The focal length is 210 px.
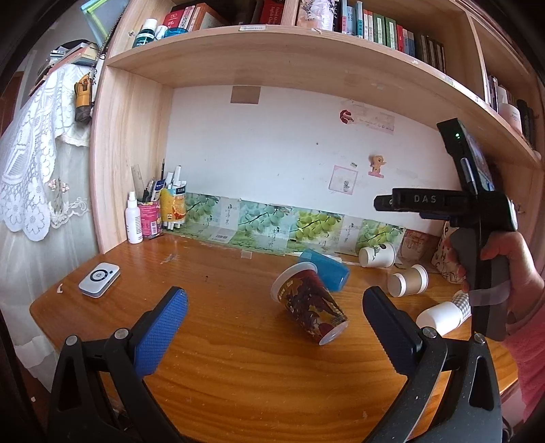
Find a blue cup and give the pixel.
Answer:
[323,271]

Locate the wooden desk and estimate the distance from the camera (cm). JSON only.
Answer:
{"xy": [238, 358], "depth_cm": 23.3}

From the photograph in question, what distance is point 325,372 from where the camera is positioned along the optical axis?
0.726 ft

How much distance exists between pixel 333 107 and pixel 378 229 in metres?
0.38

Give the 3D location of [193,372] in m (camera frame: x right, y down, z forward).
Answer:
(-0.097, 0.176, 0.197)

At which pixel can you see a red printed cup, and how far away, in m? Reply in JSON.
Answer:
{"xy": [308, 303], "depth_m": 0.277}

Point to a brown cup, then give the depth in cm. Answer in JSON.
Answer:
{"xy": [406, 281], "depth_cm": 37.2}

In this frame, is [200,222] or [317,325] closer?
[317,325]

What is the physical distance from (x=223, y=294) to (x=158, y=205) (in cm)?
31.8

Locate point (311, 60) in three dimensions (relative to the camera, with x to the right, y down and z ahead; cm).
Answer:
(6.9, -30.6, 28.7)

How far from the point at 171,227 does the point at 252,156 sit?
1.012 ft

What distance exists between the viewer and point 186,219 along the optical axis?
64.4cm

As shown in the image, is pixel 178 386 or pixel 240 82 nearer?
pixel 178 386

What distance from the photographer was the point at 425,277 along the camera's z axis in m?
0.37

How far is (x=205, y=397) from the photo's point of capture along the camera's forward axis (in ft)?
0.55

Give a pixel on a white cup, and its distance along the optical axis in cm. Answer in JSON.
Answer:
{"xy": [439, 317], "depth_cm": 25.2}

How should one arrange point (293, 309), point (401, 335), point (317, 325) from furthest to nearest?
point (293, 309)
point (317, 325)
point (401, 335)

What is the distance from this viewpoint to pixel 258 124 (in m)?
0.53

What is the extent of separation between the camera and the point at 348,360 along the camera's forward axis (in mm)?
242

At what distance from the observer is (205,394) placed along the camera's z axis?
6.75 inches

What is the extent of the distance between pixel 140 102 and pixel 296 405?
2.222ft

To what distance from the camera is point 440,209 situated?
136mm

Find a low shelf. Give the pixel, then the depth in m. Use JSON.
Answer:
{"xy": [289, 61], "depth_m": 0.310}
